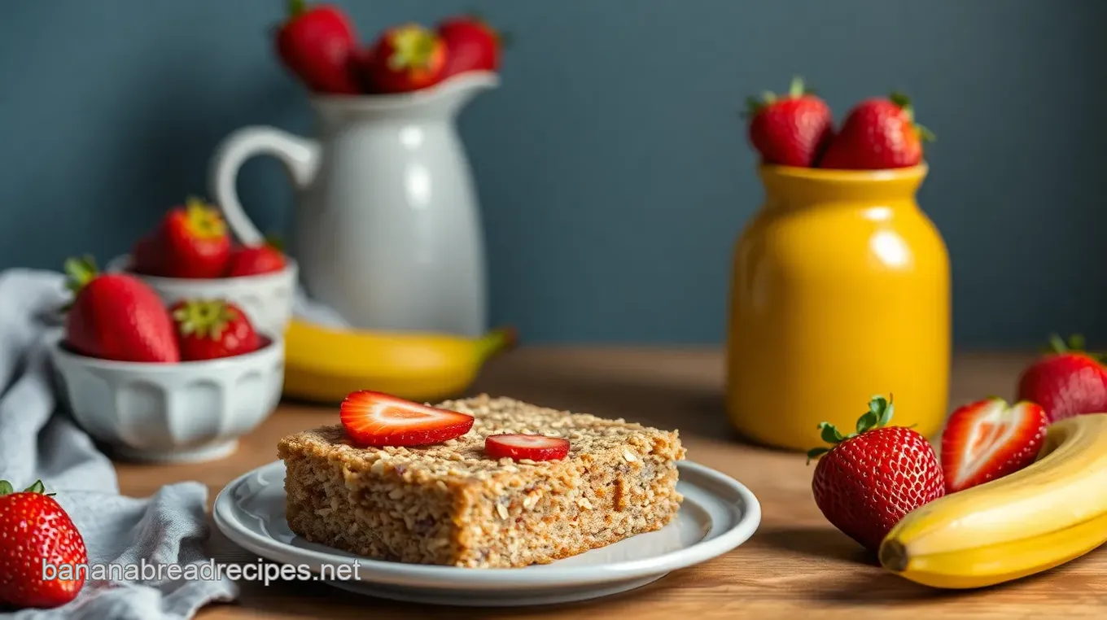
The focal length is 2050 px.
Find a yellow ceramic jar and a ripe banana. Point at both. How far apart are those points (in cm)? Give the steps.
Yellow ceramic jar: pixel (838, 307), depth ≈ 92.3 cm
Ripe banana: pixel (384, 362), depth ≈ 100.9 cm
Offset across the image ≈ 21.3 cm
Depth offset = 100.9 - 92.3 = 8.6 cm
Distance = sqrt(offset across the image^2 + depth offset^2) = sqrt(21.3^2 + 8.6^2) = 23.0 cm
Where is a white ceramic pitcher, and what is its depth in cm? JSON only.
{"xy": [378, 207], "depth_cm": 107.6}
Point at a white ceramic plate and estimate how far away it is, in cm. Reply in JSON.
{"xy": [531, 585], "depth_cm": 71.8}
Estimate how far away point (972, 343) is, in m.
1.196
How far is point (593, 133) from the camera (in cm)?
117.4
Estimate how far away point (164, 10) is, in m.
1.159
